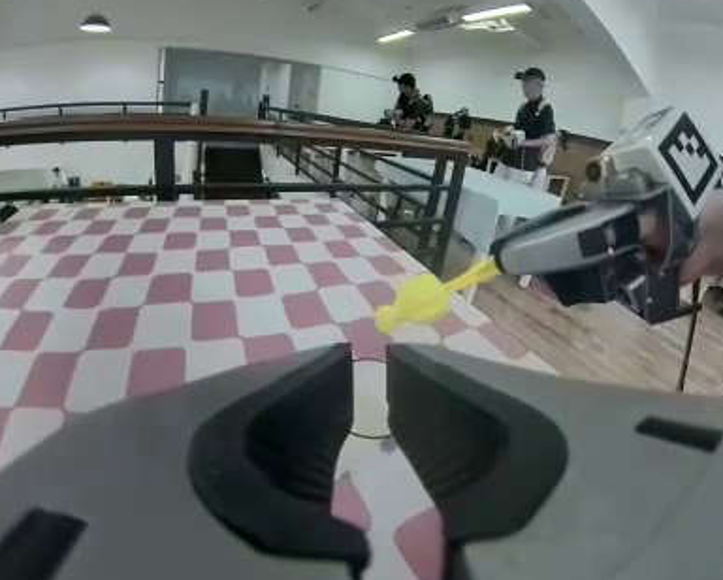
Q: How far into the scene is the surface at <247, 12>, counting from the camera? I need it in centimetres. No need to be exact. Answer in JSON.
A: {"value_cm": 330}
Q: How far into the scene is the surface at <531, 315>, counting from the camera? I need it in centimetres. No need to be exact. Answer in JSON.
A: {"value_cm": 187}
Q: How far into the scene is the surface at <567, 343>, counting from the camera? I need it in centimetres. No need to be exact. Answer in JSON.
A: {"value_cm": 164}
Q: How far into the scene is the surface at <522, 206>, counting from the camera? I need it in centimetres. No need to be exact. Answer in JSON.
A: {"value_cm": 143}
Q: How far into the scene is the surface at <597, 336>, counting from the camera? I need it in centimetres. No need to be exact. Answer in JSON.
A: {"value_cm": 171}
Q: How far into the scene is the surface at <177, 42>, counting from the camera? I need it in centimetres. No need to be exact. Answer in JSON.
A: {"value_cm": 317}
